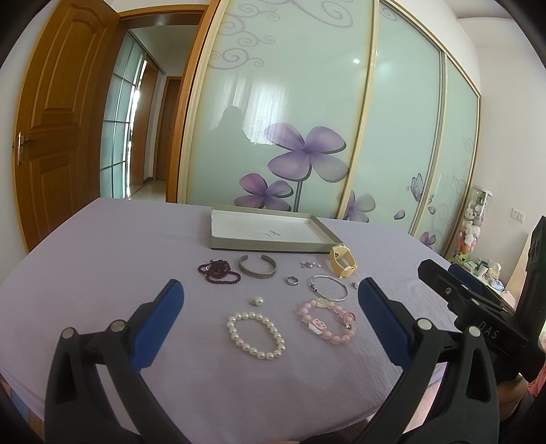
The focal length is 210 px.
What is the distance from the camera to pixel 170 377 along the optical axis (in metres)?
0.144

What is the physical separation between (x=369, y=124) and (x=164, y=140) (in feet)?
11.582

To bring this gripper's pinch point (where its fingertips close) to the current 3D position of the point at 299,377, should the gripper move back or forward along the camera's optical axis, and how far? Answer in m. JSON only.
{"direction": "forward", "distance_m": 0.047}

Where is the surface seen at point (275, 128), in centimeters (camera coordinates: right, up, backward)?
(1.4, 42.1, -86.7)

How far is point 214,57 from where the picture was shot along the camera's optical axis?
668 millimetres

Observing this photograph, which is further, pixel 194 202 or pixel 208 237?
pixel 194 202

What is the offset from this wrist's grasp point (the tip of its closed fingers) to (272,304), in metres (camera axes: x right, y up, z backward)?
(0.001, -0.082, -0.153)

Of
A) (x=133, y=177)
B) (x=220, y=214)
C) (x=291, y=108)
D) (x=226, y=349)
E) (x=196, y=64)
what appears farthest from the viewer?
(x=133, y=177)

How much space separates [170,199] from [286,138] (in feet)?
1.939

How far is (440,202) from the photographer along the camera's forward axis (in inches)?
53.95

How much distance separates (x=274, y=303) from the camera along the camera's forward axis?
0.941ft

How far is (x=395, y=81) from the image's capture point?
2.953 ft

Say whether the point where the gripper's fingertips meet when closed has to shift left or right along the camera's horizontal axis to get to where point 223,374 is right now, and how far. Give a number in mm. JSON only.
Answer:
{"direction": "left", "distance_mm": 49}

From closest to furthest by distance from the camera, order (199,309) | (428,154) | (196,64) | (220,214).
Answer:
(199,309)
(220,214)
(196,64)
(428,154)

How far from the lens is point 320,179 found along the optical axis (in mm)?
1021

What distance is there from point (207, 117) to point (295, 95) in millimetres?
404

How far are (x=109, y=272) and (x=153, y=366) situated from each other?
18.1cm

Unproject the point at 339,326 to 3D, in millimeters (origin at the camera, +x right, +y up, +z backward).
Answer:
(94, -145, -258)

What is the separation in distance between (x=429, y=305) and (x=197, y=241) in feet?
1.645

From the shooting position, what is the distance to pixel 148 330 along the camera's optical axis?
2.61 inches

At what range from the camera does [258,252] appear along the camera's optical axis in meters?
0.413

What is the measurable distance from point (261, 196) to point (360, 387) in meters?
0.887

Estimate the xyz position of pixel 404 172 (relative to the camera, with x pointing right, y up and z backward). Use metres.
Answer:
(0.888, 0.338, -1.181)

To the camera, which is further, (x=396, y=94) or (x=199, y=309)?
(x=396, y=94)

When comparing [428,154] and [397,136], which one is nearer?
[397,136]

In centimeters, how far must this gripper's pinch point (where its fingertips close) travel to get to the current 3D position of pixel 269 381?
13.2

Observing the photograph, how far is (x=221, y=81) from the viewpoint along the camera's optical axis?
0.725m
